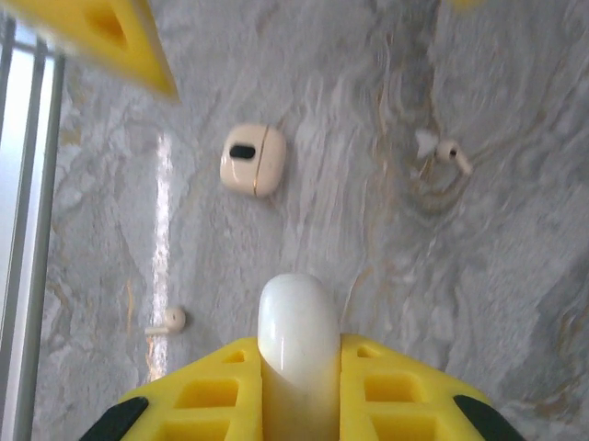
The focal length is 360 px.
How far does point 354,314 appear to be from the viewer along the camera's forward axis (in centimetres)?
25.1

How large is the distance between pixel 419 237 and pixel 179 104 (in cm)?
21.4

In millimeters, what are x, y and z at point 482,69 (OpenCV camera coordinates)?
(149, -121, 284)

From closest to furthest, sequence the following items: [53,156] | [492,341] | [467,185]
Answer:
[492,341] < [467,185] < [53,156]

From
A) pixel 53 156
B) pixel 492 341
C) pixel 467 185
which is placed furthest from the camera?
pixel 53 156

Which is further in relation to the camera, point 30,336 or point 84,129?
point 84,129

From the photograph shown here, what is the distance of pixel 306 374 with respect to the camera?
0.08 meters

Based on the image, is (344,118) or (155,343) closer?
(155,343)

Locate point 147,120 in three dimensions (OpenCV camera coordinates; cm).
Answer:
(-11.9, -8.1, 28.8)

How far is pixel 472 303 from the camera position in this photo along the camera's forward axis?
24.9 cm

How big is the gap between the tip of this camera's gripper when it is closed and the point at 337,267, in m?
0.17

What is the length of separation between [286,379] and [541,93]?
31.1 centimetres

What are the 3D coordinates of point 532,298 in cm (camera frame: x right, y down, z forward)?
(16.5, 5.4, 24.8)

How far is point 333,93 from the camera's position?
28.6cm

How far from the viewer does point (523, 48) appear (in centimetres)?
28.7

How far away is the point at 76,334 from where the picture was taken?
25.6 centimetres

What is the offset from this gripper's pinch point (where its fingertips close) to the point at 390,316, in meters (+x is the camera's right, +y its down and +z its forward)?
(0.065, 0.031, 0.156)

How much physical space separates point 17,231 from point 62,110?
0.10 meters

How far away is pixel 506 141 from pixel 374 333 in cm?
17.7

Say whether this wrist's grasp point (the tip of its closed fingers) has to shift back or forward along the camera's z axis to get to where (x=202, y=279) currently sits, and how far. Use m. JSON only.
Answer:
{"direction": "forward", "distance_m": 0.167}

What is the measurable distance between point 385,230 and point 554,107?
166mm

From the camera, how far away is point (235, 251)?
0.865 ft

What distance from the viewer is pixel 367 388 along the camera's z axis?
0.231 feet

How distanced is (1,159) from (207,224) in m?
0.18

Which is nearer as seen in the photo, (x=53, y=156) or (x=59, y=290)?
(x=59, y=290)

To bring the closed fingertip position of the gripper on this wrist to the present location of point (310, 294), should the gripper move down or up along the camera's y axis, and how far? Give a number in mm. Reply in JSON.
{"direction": "up", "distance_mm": 17}

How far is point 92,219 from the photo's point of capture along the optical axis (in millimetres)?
273
